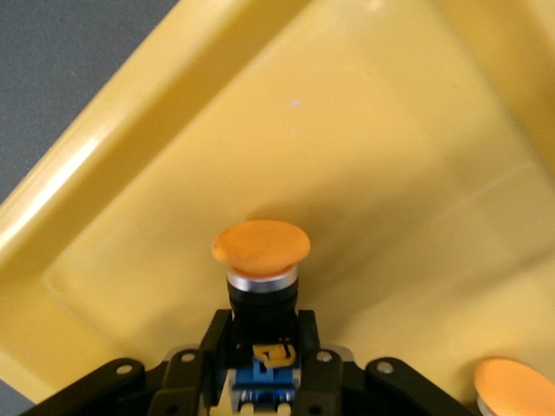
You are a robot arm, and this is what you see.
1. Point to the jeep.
Not in the image
2. Give a pixel on a yellow tray, and its distance along the optical axis in inches.
column 105, row 156, 4.9 inches
3. How far into the scene is the spot at pixel column 326, row 38, counting from the camera?
About 5.3 inches
4. How far off is the spot at pixel column 273, row 304 from whoever took this picture?
About 5.2 inches
